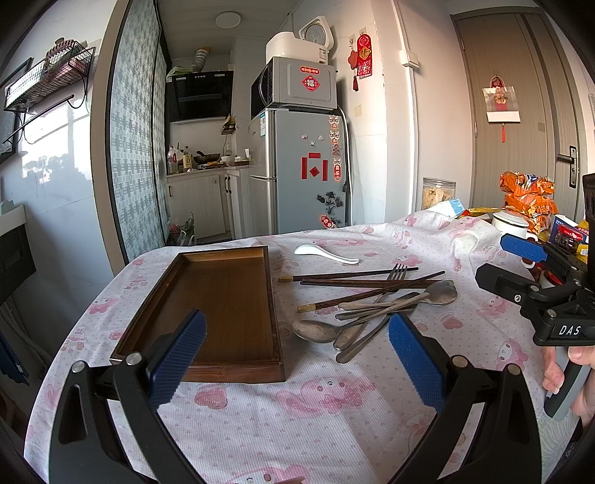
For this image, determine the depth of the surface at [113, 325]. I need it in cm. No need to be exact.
About 23 centimetres.
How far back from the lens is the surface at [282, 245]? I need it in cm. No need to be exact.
51 centimetres or so.
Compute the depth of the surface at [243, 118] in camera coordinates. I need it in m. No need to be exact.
The depth is 2.04 metres.
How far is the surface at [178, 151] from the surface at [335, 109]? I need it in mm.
roughly 1665 millimetres
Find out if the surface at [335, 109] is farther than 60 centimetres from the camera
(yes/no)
Yes.
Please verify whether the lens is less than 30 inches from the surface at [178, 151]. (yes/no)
No.
